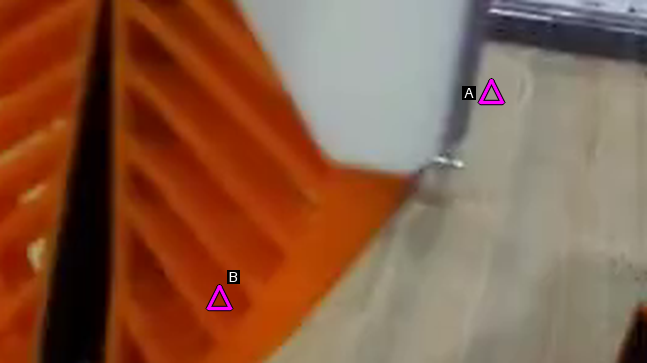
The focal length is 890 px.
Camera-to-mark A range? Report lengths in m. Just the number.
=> 0.742
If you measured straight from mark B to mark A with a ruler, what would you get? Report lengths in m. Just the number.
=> 0.632
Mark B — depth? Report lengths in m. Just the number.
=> 0.133
